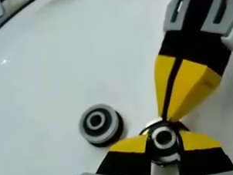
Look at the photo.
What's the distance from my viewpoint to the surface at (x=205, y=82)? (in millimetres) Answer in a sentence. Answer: The camera sees the surface at (x=205, y=82) at a depth of 93 mm.
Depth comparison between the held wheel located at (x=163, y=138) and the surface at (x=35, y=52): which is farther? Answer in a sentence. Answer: Ranking the held wheel located at (x=163, y=138) and the surface at (x=35, y=52) by depth, the farther comes out as the surface at (x=35, y=52).
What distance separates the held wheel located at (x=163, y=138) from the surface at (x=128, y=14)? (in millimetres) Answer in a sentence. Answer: The distance separating the held wheel located at (x=163, y=138) and the surface at (x=128, y=14) is roughly 280 mm.
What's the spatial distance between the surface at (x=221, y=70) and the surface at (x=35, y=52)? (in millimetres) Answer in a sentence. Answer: The straight-line distance between the surface at (x=221, y=70) and the surface at (x=35, y=52) is 381 mm.
